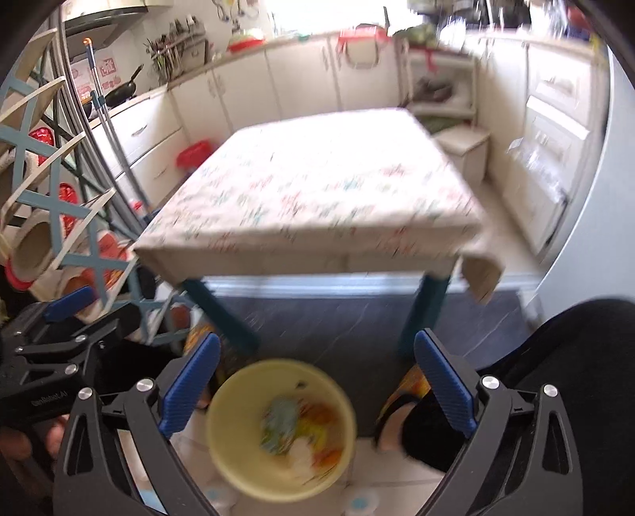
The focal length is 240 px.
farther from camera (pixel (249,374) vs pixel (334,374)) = pixel (334,374)
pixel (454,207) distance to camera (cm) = 23
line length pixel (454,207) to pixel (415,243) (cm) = 7
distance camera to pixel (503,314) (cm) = 55
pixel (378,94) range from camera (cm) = 111
